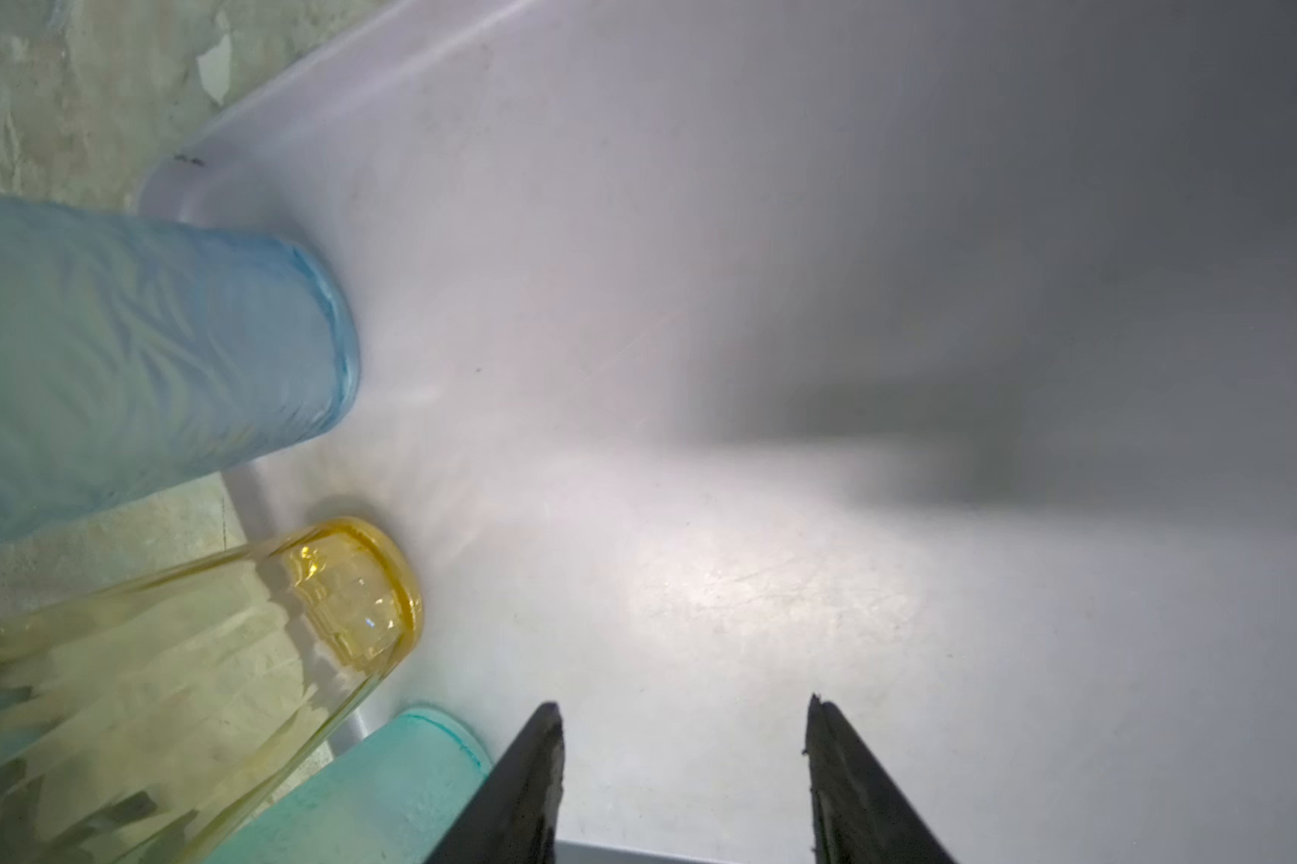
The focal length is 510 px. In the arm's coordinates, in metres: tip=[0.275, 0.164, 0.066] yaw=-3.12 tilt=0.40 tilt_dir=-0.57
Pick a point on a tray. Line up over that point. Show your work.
Tray: at (869, 320)
Going straight down, the gripper lands at: (740, 578)
Offset right in the image ≈ 0.028 m
Offset up in the image ≈ 0.068 m
Image right, in the arm's axes = (cos(yaw), sin(yaw)) = (cos(-3.12), sin(-3.12)) = (-1.000, -0.022)
Image up, in the arm's axes = (-sin(yaw), cos(yaw)) = (0.022, -1.000)
Move = offset right × image right + offset up × image up = 0.028 × (-1.000, -0.022) + 0.068 × (0.022, -1.000) = (-0.027, -0.069) m
New position = tip + move = (0.275, 0.164) + (-0.027, -0.069) = (0.248, 0.095) m
Distance to move = √((-0.027)² + (-0.069)²) = 0.074 m
Lined up to begin with (within 0.02 m)? 0.074 ≥ 0.02, so no
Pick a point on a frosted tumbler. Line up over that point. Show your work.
Frosted tumbler: at (150, 350)
Going straight down, the gripper lands at: (740, 578)
Offset right in the image ≈ -0.129 m
Offset up in the image ≈ 0.062 m
Image right, in the arm's axes = (cos(yaw), sin(yaw)) = (cos(-3.12), sin(-3.12)) = (-1.000, -0.022)
Image up, in the arm's axes = (-sin(yaw), cos(yaw)) = (0.022, -1.000)
Move = offset right × image right + offset up × image up = -0.129 × (-1.000, -0.022) + 0.062 × (0.022, -1.000) = (0.130, -0.059) m
New position = tip + move = (0.275, 0.164) + (0.130, -0.059) = (0.405, 0.105) m
Distance to move = √(0.130² + (-0.059)²) = 0.143 m
Lined up to begin with (within 0.02 m)? 0.143 ≥ 0.02, so no
